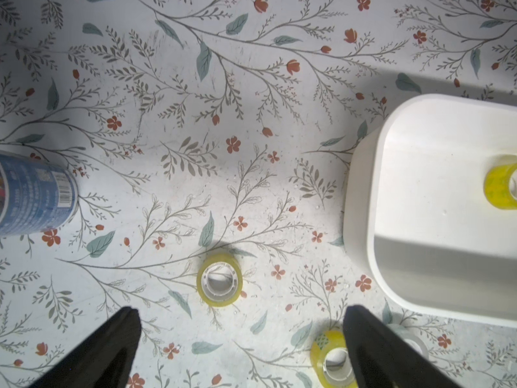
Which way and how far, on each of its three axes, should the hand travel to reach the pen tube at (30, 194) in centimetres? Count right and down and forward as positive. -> [-16.7, -0.9, 9.3]
